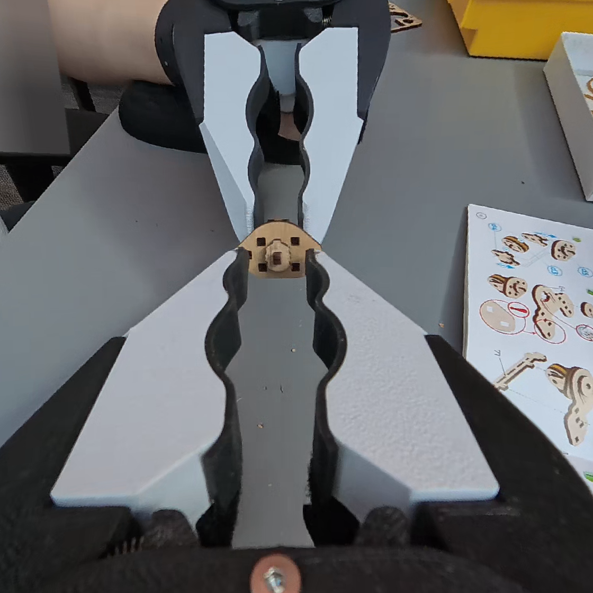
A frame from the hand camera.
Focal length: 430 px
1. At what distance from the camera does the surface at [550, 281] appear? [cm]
I'd say 23.9 cm.
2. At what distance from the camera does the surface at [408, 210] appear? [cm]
I'd say 27.9 cm.
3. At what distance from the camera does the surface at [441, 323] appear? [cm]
I'd say 22.8 cm.
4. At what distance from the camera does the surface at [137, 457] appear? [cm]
I'd say 6.9 cm.
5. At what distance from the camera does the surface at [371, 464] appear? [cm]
I'd say 6.9 cm.
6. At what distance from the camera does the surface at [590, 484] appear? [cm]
I'd say 17.8 cm.
